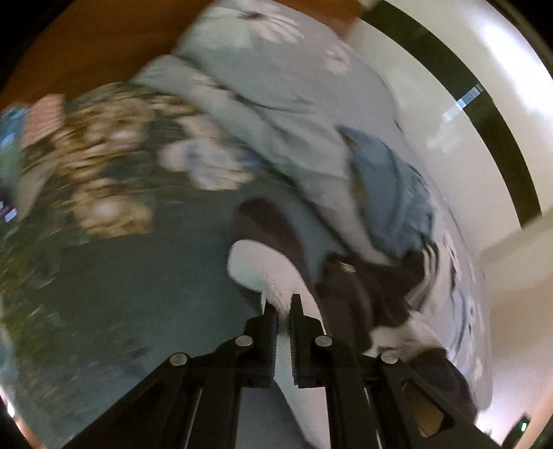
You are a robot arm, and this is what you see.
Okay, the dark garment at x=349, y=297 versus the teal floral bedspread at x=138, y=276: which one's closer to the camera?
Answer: teal floral bedspread
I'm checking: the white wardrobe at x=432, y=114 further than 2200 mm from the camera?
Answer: no
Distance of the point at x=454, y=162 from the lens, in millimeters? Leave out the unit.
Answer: 1018
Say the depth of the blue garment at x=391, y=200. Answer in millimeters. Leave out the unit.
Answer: 341
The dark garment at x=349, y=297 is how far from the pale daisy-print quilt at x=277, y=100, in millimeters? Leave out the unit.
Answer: 350
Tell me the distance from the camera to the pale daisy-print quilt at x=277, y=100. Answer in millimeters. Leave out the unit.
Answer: 315
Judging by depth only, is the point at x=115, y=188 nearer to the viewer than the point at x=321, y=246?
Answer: yes
